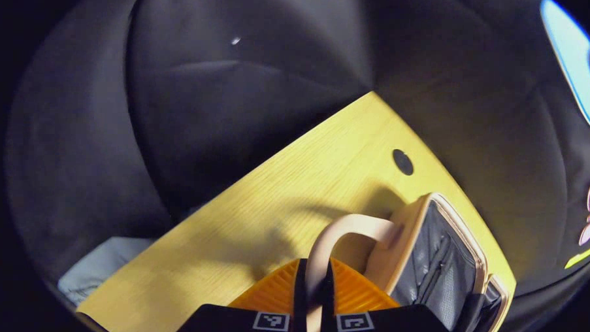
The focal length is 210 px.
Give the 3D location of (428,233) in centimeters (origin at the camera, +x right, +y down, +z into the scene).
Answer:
(14.4, 8.6, 18.4)

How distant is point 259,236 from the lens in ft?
0.564

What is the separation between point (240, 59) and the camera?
1.061ft

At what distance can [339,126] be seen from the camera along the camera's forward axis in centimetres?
29.9

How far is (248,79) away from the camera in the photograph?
346 millimetres

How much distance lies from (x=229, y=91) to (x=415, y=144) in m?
0.380

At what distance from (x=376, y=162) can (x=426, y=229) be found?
0.453ft

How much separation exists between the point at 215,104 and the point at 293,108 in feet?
0.504

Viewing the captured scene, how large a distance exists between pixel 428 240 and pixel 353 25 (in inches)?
14.92

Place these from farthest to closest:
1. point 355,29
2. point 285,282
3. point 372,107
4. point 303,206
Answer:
point 372,107 → point 355,29 → point 303,206 → point 285,282

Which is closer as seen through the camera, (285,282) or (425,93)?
(285,282)

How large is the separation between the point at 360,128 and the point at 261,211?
0.222m

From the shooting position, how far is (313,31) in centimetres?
28.6

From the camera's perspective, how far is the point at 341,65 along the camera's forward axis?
348mm

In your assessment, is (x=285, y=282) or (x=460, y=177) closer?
(x=285, y=282)

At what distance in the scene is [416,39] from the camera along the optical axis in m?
0.235

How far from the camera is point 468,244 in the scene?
205mm

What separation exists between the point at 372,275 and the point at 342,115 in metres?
0.261

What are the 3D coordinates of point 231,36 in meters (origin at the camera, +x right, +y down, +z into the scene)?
(-0.114, -0.247, 0.279)

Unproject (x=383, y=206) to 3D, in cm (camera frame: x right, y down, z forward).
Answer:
(11.6, 6.1, 25.4)

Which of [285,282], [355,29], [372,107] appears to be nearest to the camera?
[285,282]

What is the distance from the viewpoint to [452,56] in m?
0.213
